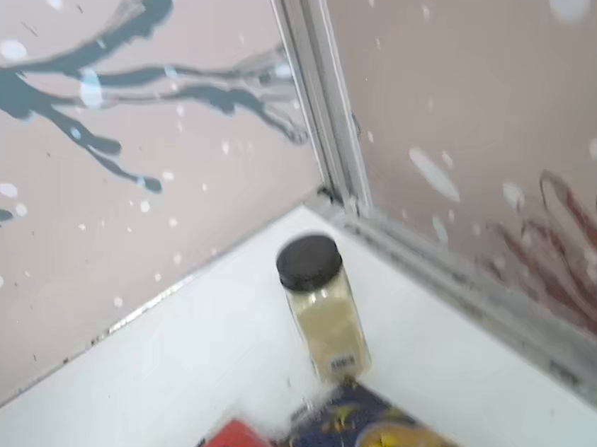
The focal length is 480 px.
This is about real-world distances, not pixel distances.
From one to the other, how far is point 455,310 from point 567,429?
0.380 ft

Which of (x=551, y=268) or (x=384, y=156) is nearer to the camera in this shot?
(x=551, y=268)

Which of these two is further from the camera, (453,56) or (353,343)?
(453,56)

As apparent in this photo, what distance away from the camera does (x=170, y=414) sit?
0.379 meters

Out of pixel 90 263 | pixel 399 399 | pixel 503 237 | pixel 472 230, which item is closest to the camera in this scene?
pixel 399 399

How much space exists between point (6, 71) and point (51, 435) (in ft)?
0.972

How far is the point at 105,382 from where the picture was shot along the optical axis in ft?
1.410

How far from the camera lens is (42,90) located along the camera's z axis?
16.72 inches

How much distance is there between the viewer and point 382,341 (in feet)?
1.237

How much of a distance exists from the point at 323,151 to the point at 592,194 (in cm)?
30.4

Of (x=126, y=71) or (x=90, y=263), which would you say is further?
(x=90, y=263)

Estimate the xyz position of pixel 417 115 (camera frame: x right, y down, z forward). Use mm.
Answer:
(103, -85, 440)

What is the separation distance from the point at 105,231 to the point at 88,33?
17.3cm

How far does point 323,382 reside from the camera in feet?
1.172

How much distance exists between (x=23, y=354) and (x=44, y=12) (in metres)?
0.311

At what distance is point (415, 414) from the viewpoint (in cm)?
32.0

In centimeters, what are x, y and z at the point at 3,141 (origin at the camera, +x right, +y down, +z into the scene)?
(-26.2, -6.6, 42.0)

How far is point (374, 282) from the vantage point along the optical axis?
1.415 ft

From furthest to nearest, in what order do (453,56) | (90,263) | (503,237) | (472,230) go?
(90,263) → (472,230) → (503,237) → (453,56)

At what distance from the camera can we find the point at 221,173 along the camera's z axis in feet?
1.748

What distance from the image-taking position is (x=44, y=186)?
0.447 metres

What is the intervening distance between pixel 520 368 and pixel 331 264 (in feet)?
0.489

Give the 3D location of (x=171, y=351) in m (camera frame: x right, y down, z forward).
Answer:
(-0.122, 0.115, 0.436)
